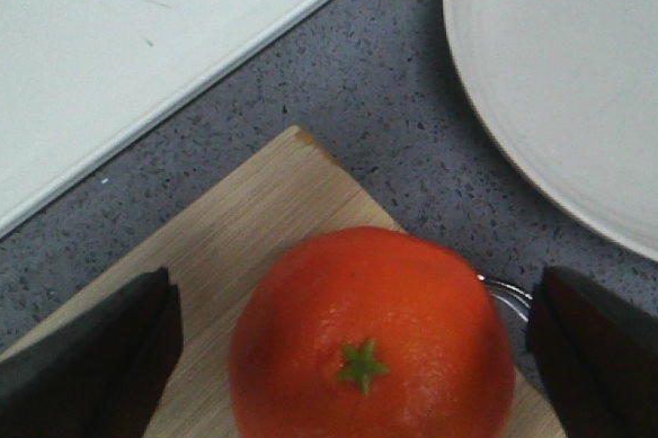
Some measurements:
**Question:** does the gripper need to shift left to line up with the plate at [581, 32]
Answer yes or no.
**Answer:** No.

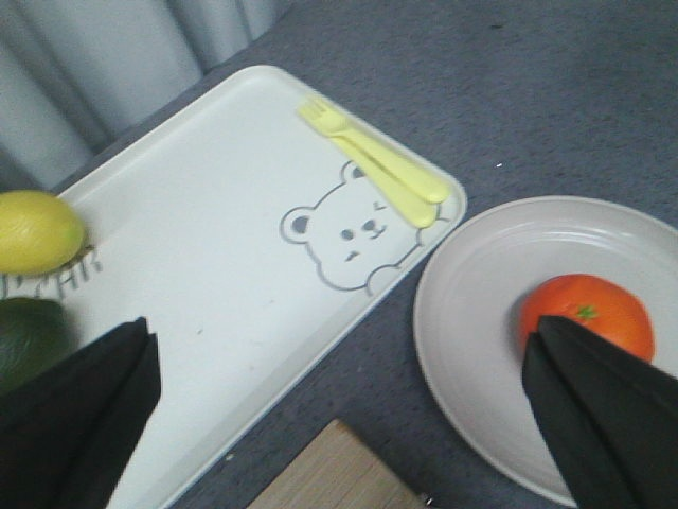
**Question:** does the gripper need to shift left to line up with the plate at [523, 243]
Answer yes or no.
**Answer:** No.

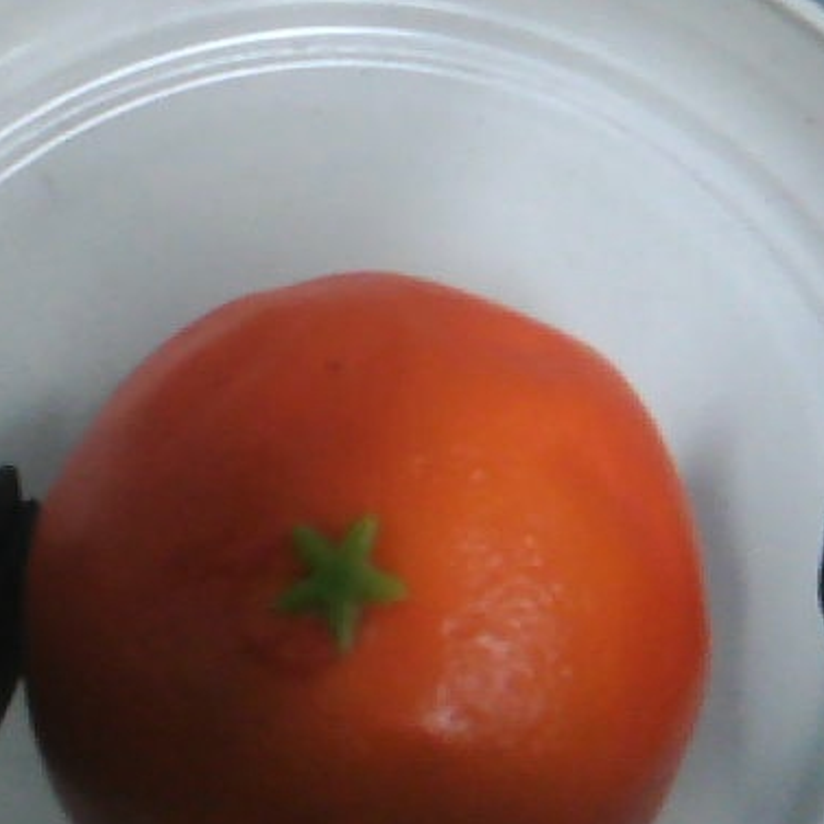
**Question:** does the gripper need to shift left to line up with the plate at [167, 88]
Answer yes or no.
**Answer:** Yes.

